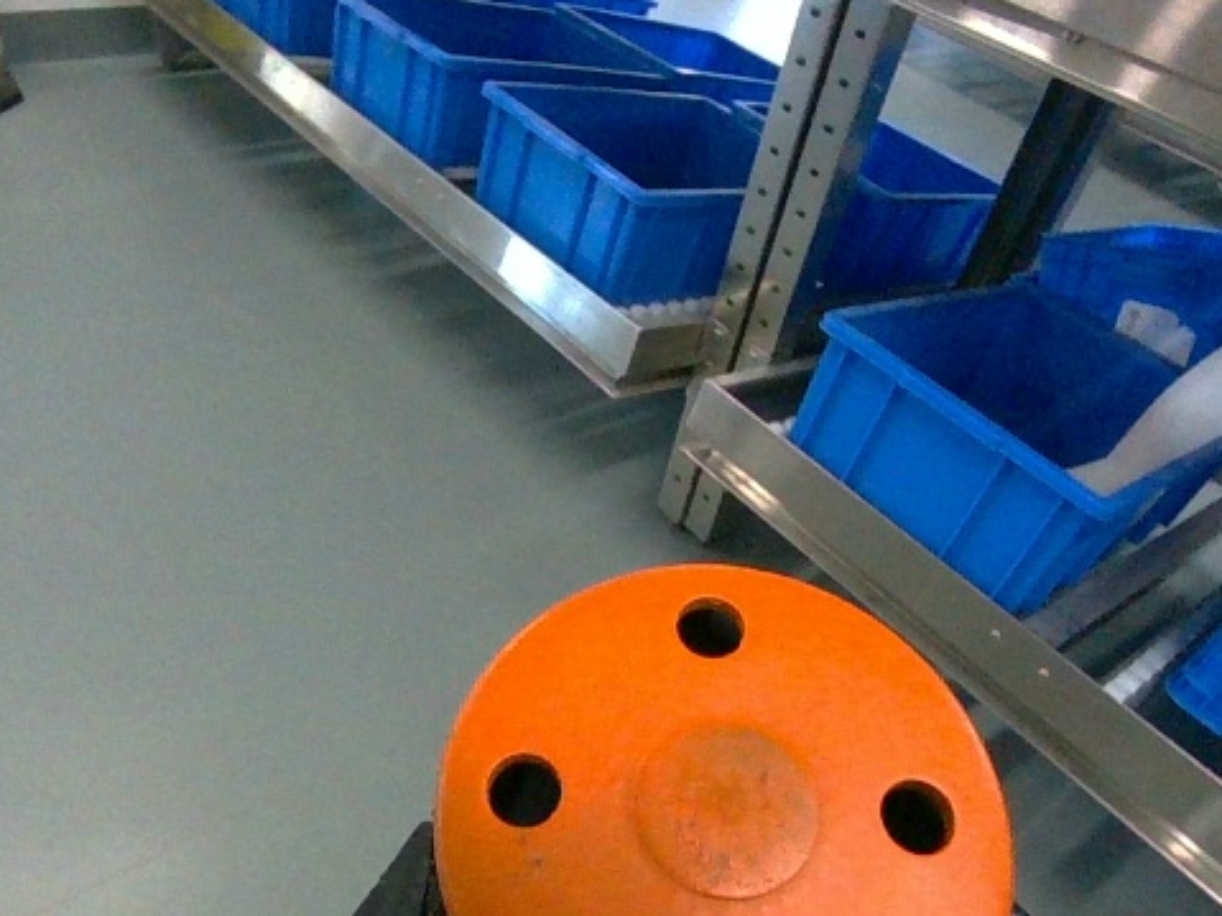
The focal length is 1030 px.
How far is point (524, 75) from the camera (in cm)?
156.7
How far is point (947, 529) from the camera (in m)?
1.059
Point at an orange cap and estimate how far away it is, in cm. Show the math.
Location: (728, 850)
Edge pixels: (437, 850), (1008, 850)
Span in the image = 1008 − 437 = 571 px
Real span ≈ 4.0 cm
Distance = focal length × real span ÷ span in the image = 1030 × 4.0 ÷ 571 = 7.2 cm
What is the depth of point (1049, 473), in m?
0.956
